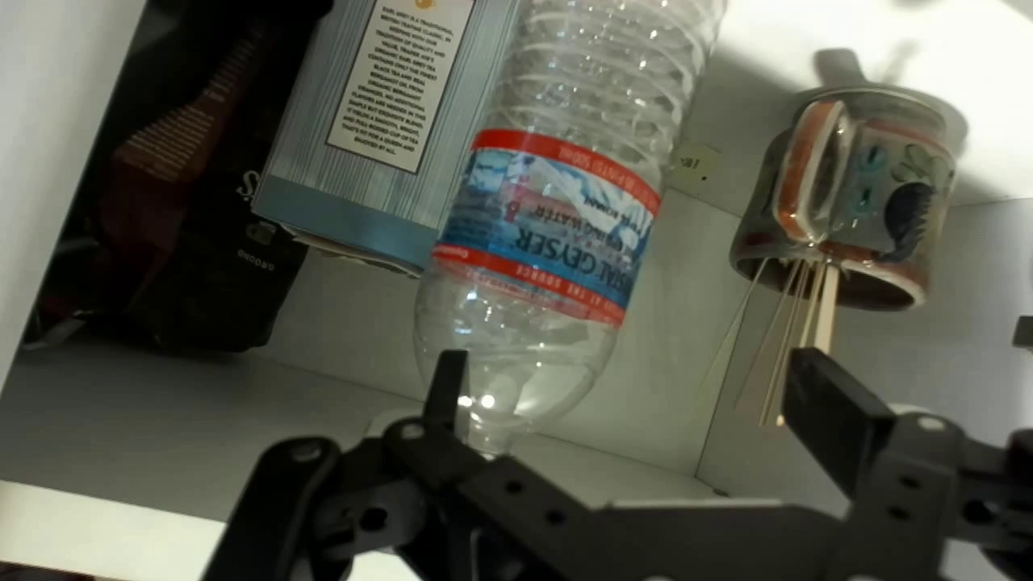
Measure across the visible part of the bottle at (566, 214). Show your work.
Actual size ≈ 5.7 cm
Endpoints: (462, 180), (648, 241)
Size in the image = sqrt((648 - 462)^2 + (241 - 180)^2) = 196 px
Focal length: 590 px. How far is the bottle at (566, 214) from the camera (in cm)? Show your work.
Distance from the camera = focal length * actual size / size in the image = 590 * 5.7 / 196 = 17.2 cm
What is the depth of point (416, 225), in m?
0.246
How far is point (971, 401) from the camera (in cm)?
29.3
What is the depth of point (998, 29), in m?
0.195
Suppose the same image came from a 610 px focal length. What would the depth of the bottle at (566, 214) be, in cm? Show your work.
Distance from the camera = focal length * actual size / size in the image = 610 * 5.7 / 196 = 17.7 cm
